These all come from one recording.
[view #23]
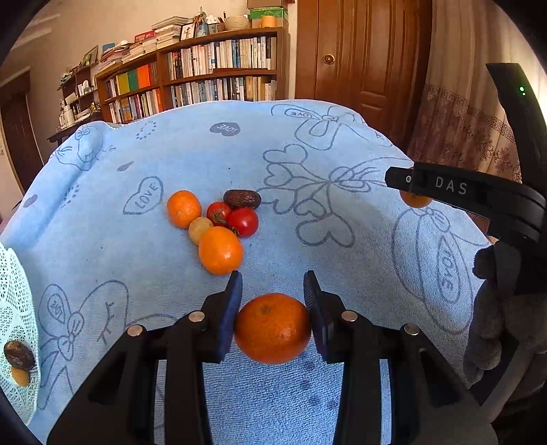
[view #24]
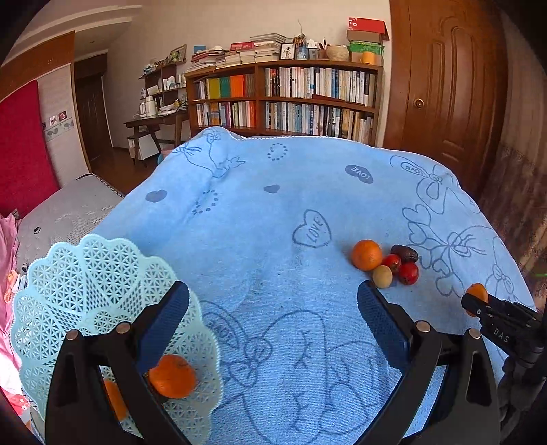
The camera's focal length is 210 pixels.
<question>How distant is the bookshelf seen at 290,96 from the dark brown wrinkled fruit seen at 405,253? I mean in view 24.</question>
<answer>134.1 cm</answer>
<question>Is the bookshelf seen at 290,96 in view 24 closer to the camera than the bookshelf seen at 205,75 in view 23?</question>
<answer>no</answer>
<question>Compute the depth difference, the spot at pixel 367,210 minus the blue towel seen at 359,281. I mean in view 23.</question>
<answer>6.7 cm</answer>
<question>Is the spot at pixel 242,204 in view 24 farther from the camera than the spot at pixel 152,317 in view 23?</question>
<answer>yes</answer>
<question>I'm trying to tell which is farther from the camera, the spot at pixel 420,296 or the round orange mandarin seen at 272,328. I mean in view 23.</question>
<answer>the spot at pixel 420,296</answer>
